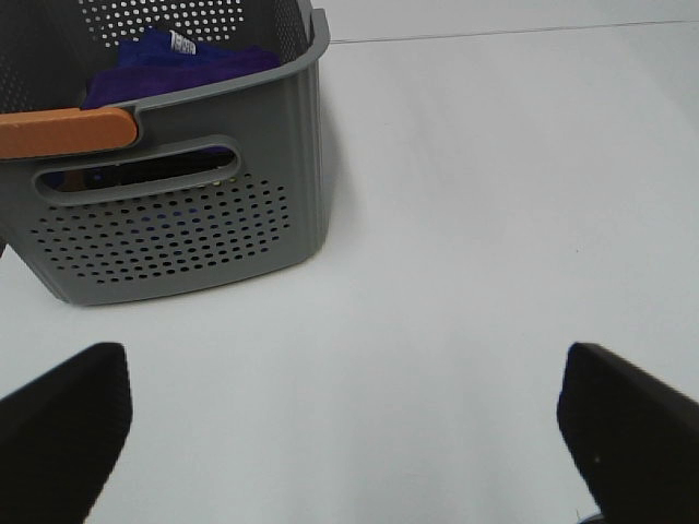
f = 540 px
nearest pick (the worktop at <493, 218>, point <211, 151>): point <211, 151>
distance from camera to point <414, 123>: 22.2 inches
shallower of point <414, 466> and point <659, 472>: point <659, 472>
nearer to lens (point <176, 509> / point <632, 415>): point <632, 415>
